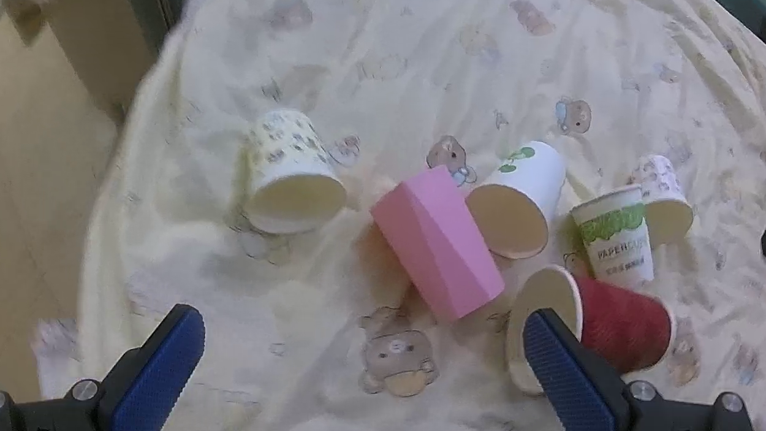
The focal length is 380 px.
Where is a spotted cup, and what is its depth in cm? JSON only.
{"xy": [290, 183], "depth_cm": 24.0}
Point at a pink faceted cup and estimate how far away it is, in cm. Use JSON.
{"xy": [437, 241], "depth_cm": 23.6}
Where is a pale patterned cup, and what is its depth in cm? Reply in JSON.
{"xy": [664, 201], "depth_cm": 26.3}
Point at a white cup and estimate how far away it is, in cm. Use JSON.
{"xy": [520, 201], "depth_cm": 24.4}
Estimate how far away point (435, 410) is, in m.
0.23
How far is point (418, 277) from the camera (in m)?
0.25
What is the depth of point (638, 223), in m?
0.25
